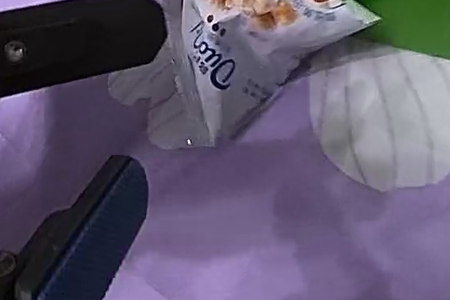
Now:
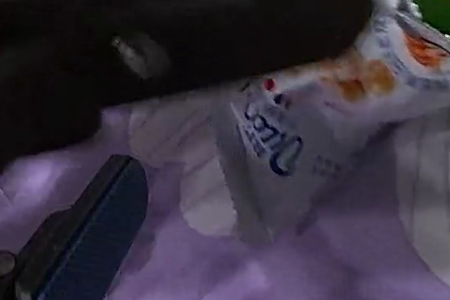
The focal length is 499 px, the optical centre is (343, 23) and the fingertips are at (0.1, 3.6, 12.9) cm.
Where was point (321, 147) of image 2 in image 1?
[249, 71]
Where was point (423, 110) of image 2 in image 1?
[319, 36]
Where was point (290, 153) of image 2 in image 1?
[226, 71]
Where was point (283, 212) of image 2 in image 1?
[221, 117]
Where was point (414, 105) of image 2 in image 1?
[311, 31]
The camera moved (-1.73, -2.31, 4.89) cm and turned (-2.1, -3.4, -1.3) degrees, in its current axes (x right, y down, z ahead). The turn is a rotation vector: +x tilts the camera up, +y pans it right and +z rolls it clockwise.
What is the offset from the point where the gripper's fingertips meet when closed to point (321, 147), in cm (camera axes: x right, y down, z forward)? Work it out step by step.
Match in image 1: (249, 71)
Lens distortion: small
With the camera's turn undone = (249, 71) rotated by (2.1, 3.4, 1.3) degrees = (279, 50)
Parallax in y = 50 - 147 = -97 px
Pixels from centre = 50 - 23 = 27 px
Depth = (focal length × move down - pixels from centre × move ahead) / parallax = (499 × (-2.31) - 27 × 4.89) / (-97) = (-1152.69 - 132.03) / (-97) = -1284.72 / (-97) = 13.2 cm
Right of the camera = (x - centre x) × depth / focal length = (321 - 343) × 13.2 / 499 = -0.6 cm
Down from the camera = (y - centre y) × depth / focal length = (147 - 23) × 13.2 / 499 = 3.3 cm
Offset = (right, down, depth) - fingertips = (-0.6, 3.3, 13.2) - (0.1, 3.6, 12.9) = (-0.7, -0.3, 0.3) cm
Is that point where the fingertips would close? yes
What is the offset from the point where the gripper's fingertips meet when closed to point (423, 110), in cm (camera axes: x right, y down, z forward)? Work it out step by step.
Match in image 1: (319, 36)
Lens distortion: small
With the camera's turn undone = (319, 36) rotated by (2.1, 3.4, 1.3) degrees = (349, 17)
Parallax in y = 17 - 110 = -93 px
Pixels from centre = 17 - 23 = -6 px
Depth = (focal length × move down - pixels from centre × move ahead) / parallax = (499 × (-2.31) - (-6) × 4.89) / (-93) = (-1152.69 - (-29.34)) / (-93) = -1123.35 / (-93) = 12.1 cm
Right of the camera = (x - centre x) × depth / focal length = (423 - 343) × 12.1 / 499 = 1.9 cm
Down from the camera = (y - centre y) × depth / focal length = (110 - 23) × 12.1 / 499 = 2.1 cm
Offset = (right, down, depth) - fingertips = (1.9, 2.1, 12.1) - (0.1, 3.6, 12.9) = (1.8, -1.5, -0.8) cm
Is that point where the fingertips would close? maybe
